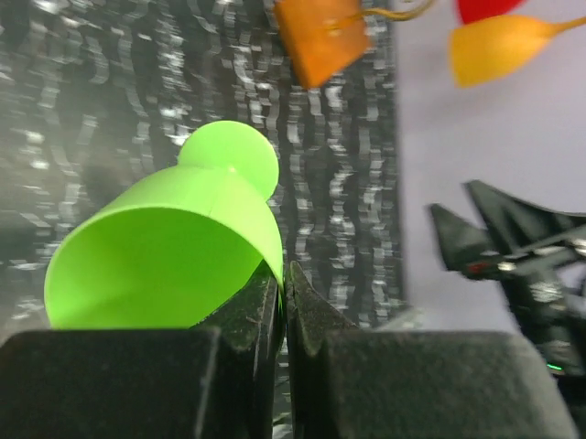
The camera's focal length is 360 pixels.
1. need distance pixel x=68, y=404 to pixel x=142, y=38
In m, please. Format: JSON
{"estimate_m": 0.393}
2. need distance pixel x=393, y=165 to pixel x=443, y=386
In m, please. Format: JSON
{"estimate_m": 0.738}
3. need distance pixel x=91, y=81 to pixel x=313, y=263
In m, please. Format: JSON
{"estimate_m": 0.360}
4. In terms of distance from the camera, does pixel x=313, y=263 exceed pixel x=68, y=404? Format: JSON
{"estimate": true}
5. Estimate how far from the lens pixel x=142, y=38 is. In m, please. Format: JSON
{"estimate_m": 0.348}
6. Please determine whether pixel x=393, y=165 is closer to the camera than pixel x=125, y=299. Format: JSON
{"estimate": false}
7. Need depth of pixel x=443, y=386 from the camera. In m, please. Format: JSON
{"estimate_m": 0.030}
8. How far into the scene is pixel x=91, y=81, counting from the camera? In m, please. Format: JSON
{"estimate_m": 0.314}
